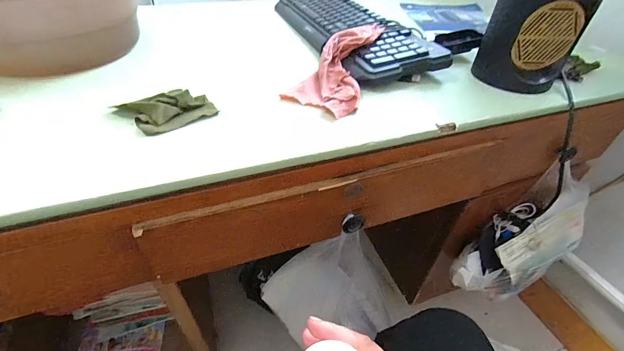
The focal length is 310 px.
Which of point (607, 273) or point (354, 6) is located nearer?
point (354, 6)

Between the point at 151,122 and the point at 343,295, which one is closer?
the point at 151,122

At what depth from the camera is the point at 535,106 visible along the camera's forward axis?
47.3cm

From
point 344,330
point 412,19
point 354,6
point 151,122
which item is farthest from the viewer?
point 412,19

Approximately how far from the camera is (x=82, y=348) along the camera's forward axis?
70.3cm

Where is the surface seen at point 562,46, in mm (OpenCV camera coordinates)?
(351, -181, 434)

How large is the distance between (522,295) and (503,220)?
0.54m

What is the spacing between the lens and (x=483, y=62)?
491 millimetres

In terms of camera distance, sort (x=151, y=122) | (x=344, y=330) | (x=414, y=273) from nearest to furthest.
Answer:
(x=344, y=330) → (x=151, y=122) → (x=414, y=273)

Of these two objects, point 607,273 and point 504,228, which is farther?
point 607,273

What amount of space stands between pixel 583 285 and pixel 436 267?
0.40 metres

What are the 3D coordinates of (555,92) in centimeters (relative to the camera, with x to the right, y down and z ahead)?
(36.5, -12.5, 46.5)

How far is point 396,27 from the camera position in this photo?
1.761 ft

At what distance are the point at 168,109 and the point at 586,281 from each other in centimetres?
100.7

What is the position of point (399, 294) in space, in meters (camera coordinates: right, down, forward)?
(0.255, 0.349, 0.906)

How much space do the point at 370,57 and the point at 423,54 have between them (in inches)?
3.15

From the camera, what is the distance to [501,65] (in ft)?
1.53

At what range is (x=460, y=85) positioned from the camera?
47.8 cm

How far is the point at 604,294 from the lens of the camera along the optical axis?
2.446 feet

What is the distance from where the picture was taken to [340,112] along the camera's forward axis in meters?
0.40

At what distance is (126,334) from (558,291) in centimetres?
115.1

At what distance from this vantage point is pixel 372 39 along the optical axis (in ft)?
1.59

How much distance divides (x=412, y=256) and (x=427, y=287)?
0.269 feet
